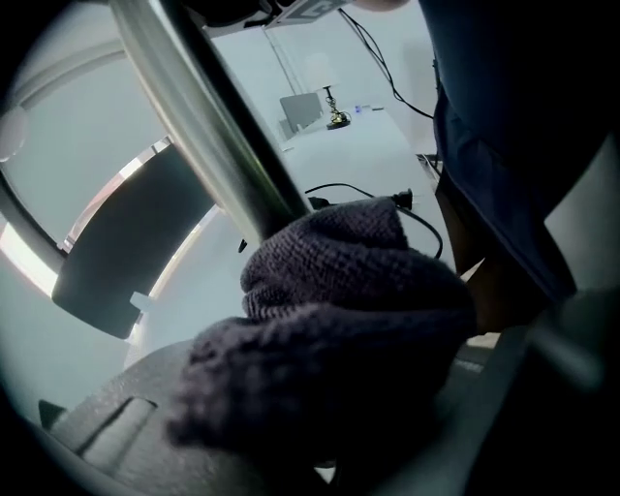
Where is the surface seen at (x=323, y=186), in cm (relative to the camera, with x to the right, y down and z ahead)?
(2.8, -12.7, 29.3)

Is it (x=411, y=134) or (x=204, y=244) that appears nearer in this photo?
(x=204, y=244)

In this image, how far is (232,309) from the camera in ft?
0.606

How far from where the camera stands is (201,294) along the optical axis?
0.740 ft

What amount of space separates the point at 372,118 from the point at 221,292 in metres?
0.954

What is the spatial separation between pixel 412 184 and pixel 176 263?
23.68 inches

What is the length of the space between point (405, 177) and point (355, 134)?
391 millimetres

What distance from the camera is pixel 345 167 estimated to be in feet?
1.045

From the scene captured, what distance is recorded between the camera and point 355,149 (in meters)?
0.370

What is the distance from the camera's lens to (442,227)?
5.89 inches

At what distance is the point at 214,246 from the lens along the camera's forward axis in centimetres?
30.9

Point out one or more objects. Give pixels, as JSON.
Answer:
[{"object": "bunched dark grey knitted cloth", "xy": [339, 319]}]

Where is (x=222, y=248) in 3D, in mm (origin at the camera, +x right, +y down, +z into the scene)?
(-190, 3, 291)

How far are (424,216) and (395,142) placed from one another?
31.2 centimetres

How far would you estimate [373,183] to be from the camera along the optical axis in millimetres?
246

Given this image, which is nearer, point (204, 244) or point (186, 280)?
point (186, 280)

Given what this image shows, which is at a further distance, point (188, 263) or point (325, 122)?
point (325, 122)

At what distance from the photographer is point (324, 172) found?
1.100ft
